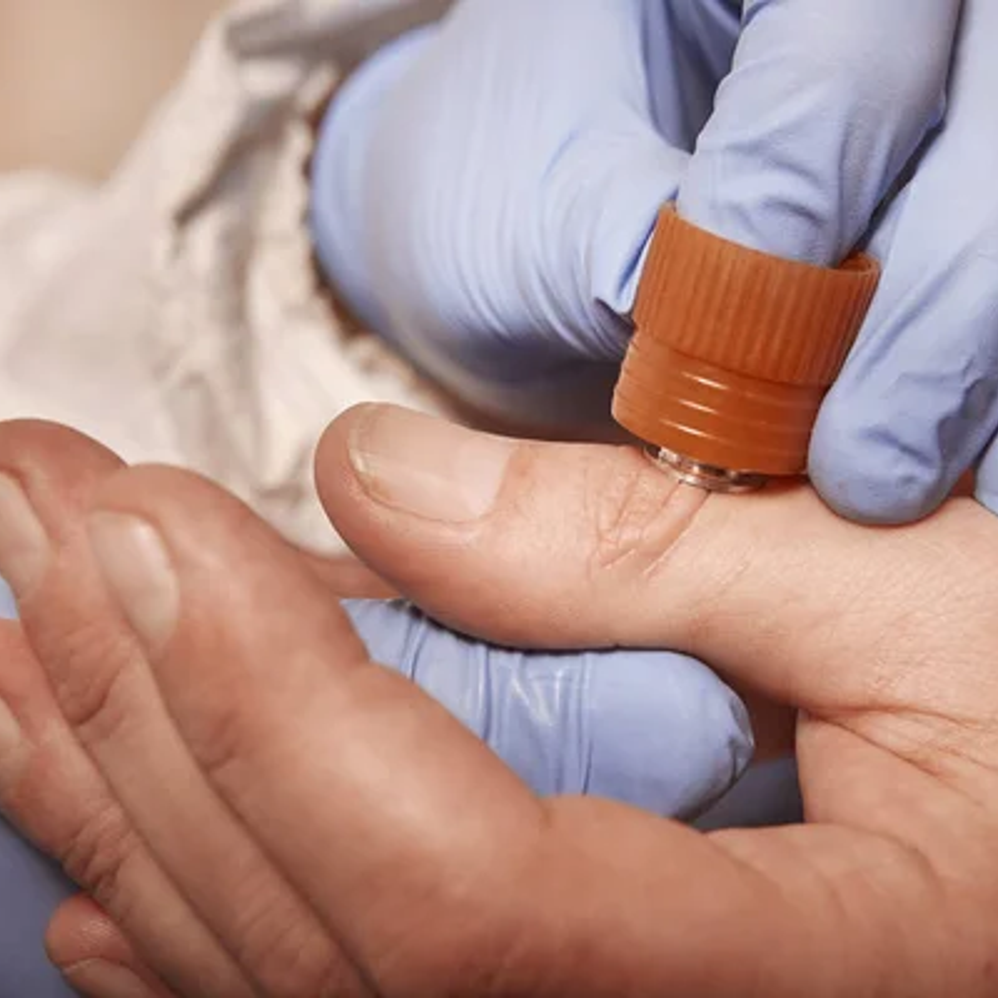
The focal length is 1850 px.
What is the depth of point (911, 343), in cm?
19.2
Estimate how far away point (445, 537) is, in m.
0.184
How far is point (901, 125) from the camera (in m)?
0.190
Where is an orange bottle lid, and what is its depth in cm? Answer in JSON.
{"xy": [734, 353], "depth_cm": 17.9}
